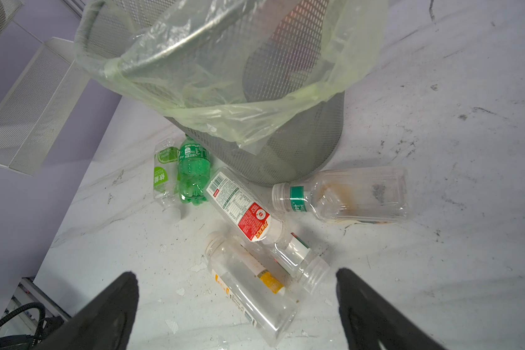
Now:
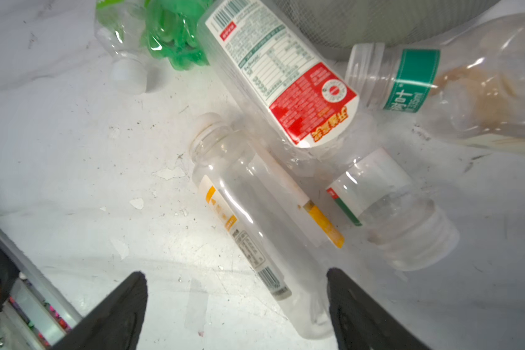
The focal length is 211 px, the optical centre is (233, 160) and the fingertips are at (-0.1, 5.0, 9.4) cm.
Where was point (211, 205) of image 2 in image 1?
[218, 284]
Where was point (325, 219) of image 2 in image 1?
[271, 278]
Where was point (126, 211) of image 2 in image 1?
[174, 299]
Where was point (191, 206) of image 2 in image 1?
[212, 286]
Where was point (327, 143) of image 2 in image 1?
[262, 239]
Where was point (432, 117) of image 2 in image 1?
[313, 212]
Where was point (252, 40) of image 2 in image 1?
[226, 196]
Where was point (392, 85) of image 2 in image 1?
[290, 201]
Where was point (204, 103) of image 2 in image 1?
[212, 220]
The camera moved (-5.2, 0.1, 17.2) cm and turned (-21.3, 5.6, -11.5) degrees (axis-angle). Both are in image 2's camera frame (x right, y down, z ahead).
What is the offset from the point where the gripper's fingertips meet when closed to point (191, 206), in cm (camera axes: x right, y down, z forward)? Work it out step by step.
Match in image 1: (212, 286)
Lens distortion: small, but non-square pixels can throw off triangulation
Estimated depth ≈ 20.2 cm
Right of the camera ≈ -4.0 cm
Down from the camera ≈ 4.1 cm
From the fingertips = (right, down, depth) - fingertips = (-4.0, 4.1, 20.2) - (-0.1, 5.0, 9.4) = (-3.9, -0.9, 10.8) cm
Between the fingers? no
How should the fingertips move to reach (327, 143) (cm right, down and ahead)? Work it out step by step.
Match in image 1: (262, 239)
Lens distortion: small
With the camera's turn undone = (262, 239) rotated by (21.3, -5.6, 11.5) degrees = (232, 159)
Shift in x = 232 - 327 = -95 px
Pixels from centre = 232 - 233 = -1 px
Depth = (focal length · move right - pixels from centre · move ahead) / shift = (211 · (-5.2) - (-1) · 17.2) / (-95) = (-1097.2 - (-17.2)) / (-95) = -1080 / (-95) = 11.4 cm
Right of the camera = (x - centre x) · depth / focal length = (327 - 233) · 11.4 / 211 = 5.1 cm
Down from the camera = (y - centre y) · depth / focal length = (143 - 160) · 11.4 / 211 = -0.9 cm
From the fingertips = (right, down, depth) - fingertips = (5.1, -0.9, 11.4) - (-0.1, 5.0, 9.4) = (5.2, -5.9, 2.0) cm
Between the fingers? no
